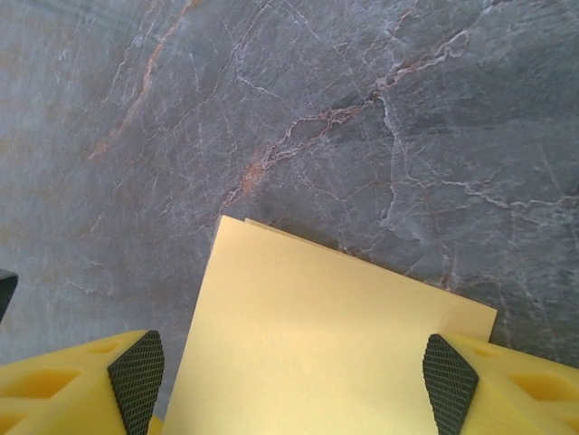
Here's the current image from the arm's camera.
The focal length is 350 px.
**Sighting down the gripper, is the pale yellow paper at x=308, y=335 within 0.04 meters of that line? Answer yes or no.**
yes

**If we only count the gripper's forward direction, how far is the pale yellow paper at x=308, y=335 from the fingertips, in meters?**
Roughly 0.020 meters ahead of the tips.

